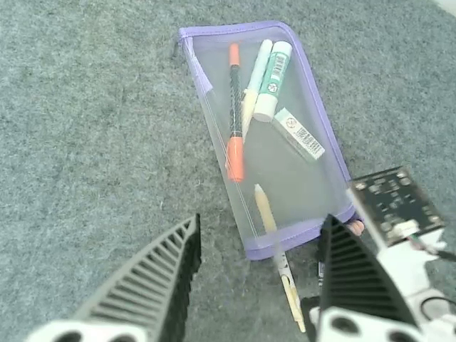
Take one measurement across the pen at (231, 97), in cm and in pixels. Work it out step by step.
Real size ≈ 14.0 cm
Endpoints: (230, 45), (235, 181)
Size in the image = √((235 − 230)² + (181 − 45)²) = 136 px
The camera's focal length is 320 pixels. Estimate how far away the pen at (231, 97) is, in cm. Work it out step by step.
Distance = focal length × real size ÷ size in the image = 320 × 14.0 ÷ 136 = 32.9 cm
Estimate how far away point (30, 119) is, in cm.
27.0
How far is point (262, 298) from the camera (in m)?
0.299
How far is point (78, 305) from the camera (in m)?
0.259
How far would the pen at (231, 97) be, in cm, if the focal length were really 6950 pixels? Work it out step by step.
Distance = focal length × real size ÷ size in the image = 6950 × 14.0 ÷ 136 = 715.4 cm
